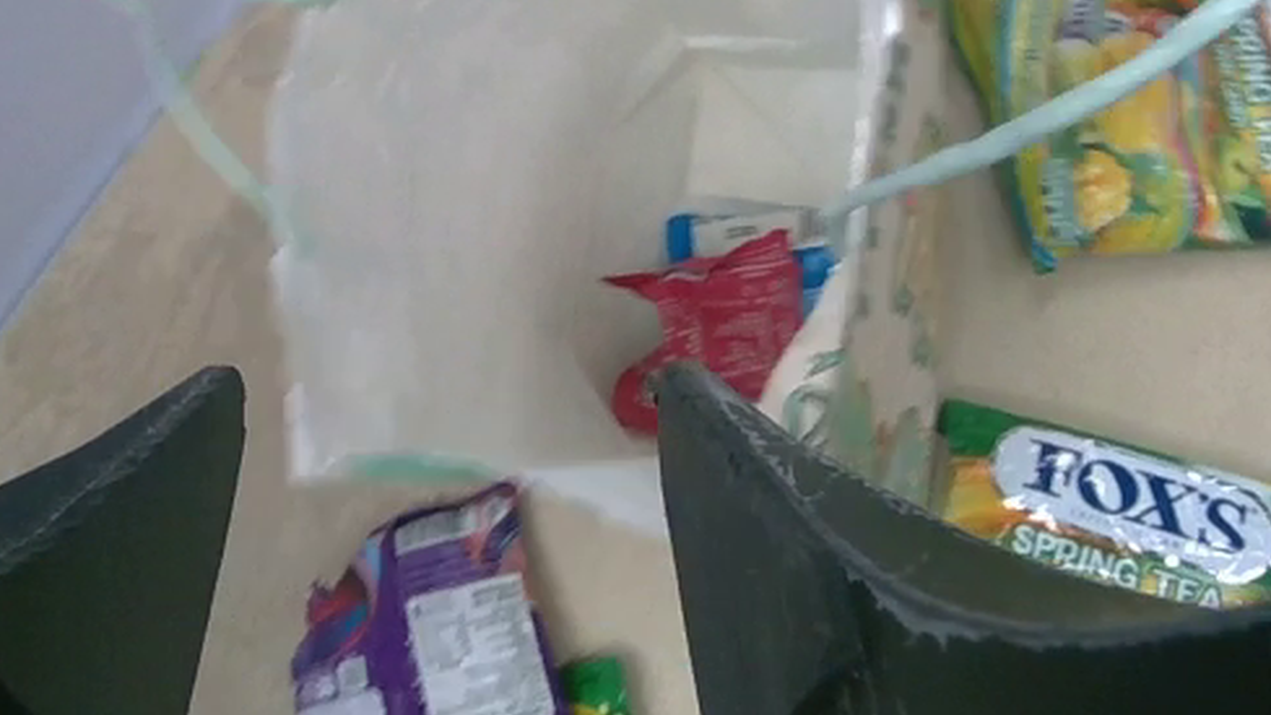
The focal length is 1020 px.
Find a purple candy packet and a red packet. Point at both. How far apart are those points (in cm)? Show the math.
Purple candy packet: pixel (430, 711), depth ≈ 41.2 cm
Red packet: pixel (731, 310), depth ≈ 43.0 cm
Offset across the image ≈ 20.6 cm
Depth offset = 43.0 − 41.2 = 1.8 cm
Total distance = √(offset across the image² + depth offset²) = √(20.6² + 1.8²) = 20.7 cm
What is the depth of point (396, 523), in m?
0.459
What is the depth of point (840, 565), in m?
0.075
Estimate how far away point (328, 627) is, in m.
0.434
